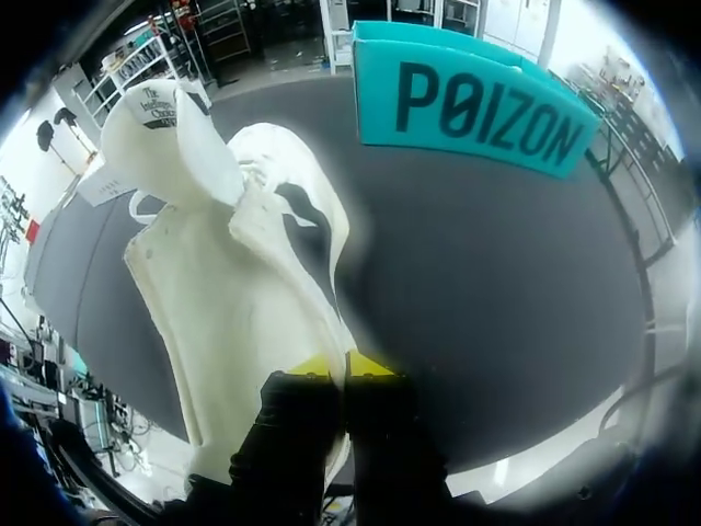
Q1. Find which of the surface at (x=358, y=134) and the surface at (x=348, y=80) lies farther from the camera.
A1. the surface at (x=348, y=80)

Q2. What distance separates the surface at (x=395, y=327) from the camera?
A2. about 198 mm

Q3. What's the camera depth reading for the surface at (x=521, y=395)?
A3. about 155 mm

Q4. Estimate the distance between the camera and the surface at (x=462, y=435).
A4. about 150 mm

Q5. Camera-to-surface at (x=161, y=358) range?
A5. about 198 mm

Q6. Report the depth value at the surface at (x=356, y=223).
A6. about 243 mm

